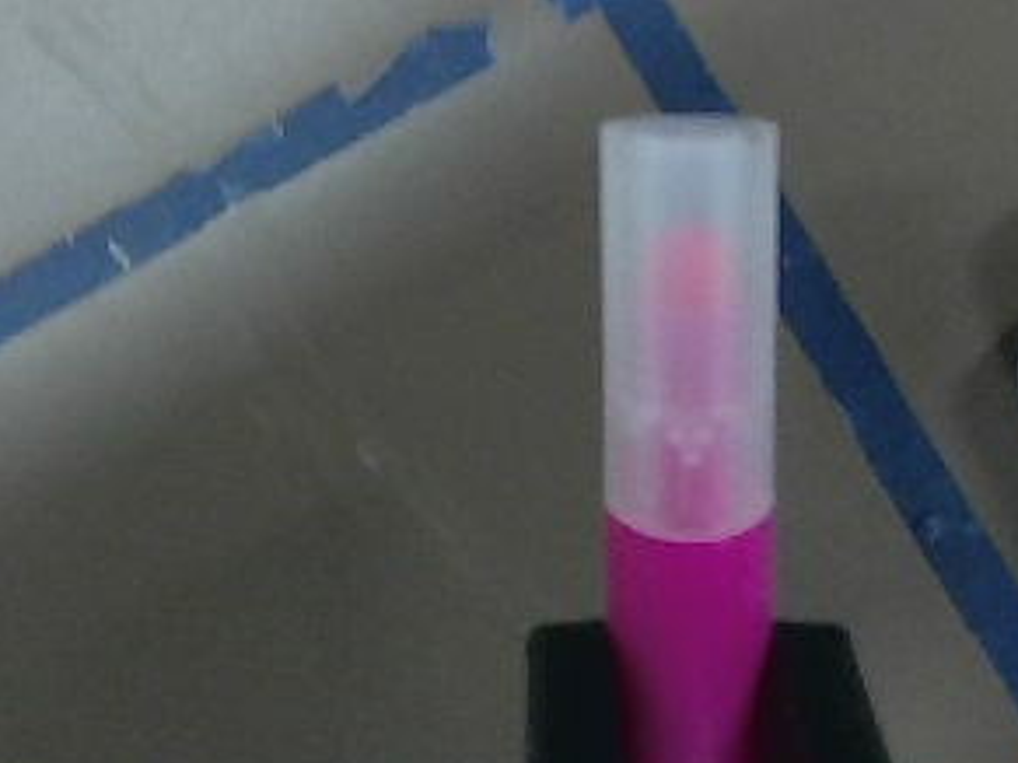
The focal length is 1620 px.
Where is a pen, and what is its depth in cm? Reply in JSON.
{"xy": [687, 187], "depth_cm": 14.5}
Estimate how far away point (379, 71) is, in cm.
25.5
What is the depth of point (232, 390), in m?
0.262
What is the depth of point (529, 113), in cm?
25.3
